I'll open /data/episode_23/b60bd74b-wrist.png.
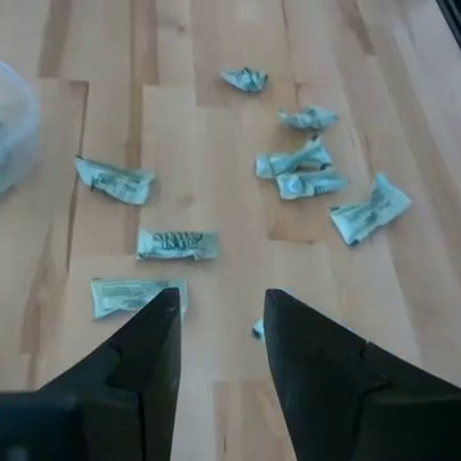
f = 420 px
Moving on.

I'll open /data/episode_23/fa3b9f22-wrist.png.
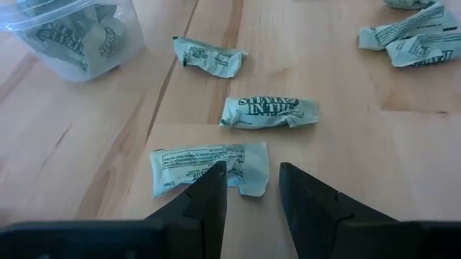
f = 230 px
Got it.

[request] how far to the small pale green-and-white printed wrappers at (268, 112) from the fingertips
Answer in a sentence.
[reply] Distance is 3.3 centimeters.
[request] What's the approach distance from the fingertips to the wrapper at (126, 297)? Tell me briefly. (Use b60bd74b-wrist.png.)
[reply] 12.3 centimeters.
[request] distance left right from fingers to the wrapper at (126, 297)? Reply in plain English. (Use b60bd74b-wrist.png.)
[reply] 4.7 centimeters to the left to line up with the wrapper at (126, 297).
